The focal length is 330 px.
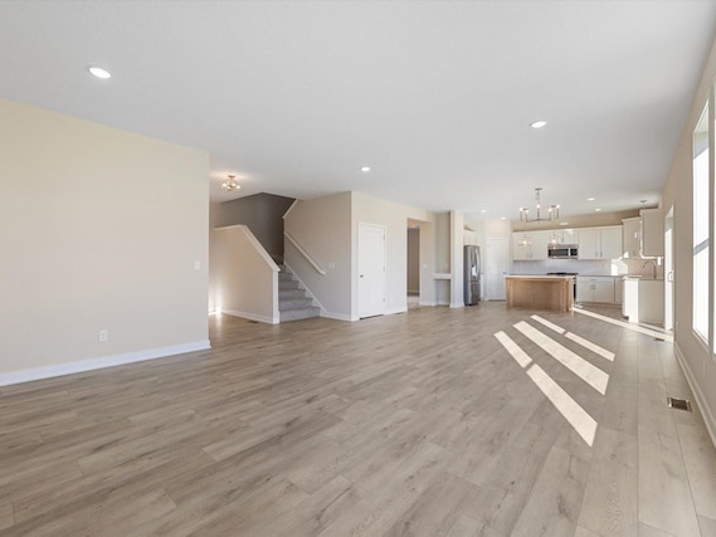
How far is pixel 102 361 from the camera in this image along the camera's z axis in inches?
142

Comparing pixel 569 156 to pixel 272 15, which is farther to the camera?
pixel 569 156

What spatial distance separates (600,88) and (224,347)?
16.7 ft

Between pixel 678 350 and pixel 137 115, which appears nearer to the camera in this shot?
pixel 137 115

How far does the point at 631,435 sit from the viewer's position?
2.30 m

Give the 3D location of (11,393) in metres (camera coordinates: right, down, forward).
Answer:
(-3.12, 1.12, 2.83)

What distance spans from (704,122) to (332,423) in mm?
3857

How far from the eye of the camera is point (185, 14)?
2.01 meters

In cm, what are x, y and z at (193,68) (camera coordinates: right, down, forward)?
(-132, -159, 257)

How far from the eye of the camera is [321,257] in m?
7.37

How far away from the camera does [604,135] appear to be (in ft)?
13.2

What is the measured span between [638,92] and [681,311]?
2670 millimetres

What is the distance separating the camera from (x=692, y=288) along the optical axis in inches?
127

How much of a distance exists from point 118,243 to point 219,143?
1709 mm

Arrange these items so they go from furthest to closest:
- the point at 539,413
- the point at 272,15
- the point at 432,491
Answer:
the point at 539,413 → the point at 272,15 → the point at 432,491

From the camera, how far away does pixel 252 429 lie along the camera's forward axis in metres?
2.29

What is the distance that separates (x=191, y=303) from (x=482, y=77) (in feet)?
13.8

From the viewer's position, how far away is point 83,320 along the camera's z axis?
3.47m

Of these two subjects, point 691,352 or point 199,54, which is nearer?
point 199,54

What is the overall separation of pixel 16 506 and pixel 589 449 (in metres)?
3.13

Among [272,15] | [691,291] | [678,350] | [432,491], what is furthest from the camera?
[678,350]

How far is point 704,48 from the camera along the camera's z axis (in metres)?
2.44

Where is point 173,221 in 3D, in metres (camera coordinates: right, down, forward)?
(-2.42, -0.60, 4.20)
